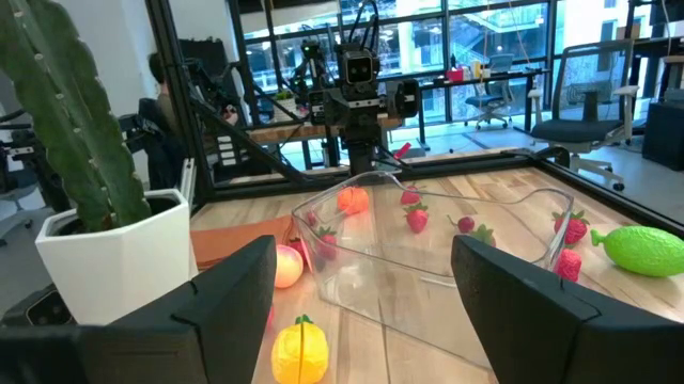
[request] Along the approach axis, how far is the red strawberry at pixel (x=417, y=214) ahead of the jaws? (Unit: cm)
[reply] 33.3 cm.
[request] Along the approach axis, how far is the green fruit ahead of the jaws? (Unit: cm)
[reply] 21.9 cm.
[request] Operator question: is the red strawberry at pixel (x=417, y=214) on the right of the gripper?
[reply] Yes.
[request] What lateral offset do the fingertips have to make up to be aligned with the green fruit? (Unit: cm)
[reply] Right by 30.4 cm.
